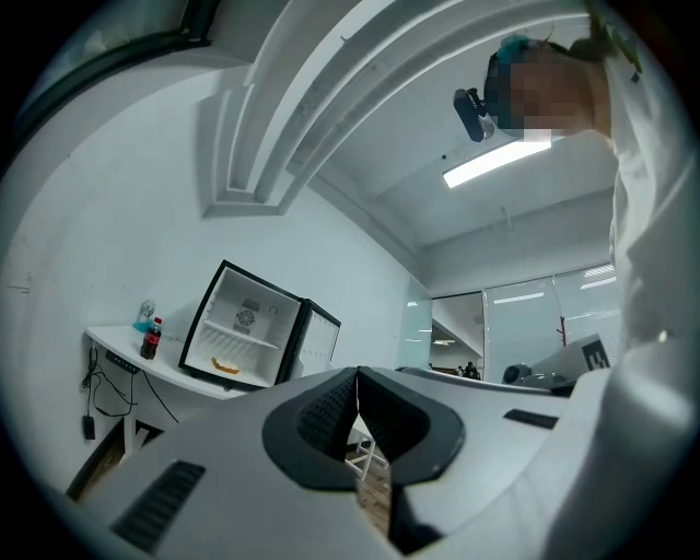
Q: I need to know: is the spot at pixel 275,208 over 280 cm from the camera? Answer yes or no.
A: no
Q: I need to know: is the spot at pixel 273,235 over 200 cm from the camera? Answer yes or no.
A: no
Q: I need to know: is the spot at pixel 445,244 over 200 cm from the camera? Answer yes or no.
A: yes
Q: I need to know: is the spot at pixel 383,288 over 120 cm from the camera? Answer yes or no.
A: yes
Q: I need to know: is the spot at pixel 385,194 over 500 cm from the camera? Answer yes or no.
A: no
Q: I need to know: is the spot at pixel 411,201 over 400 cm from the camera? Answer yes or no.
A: no
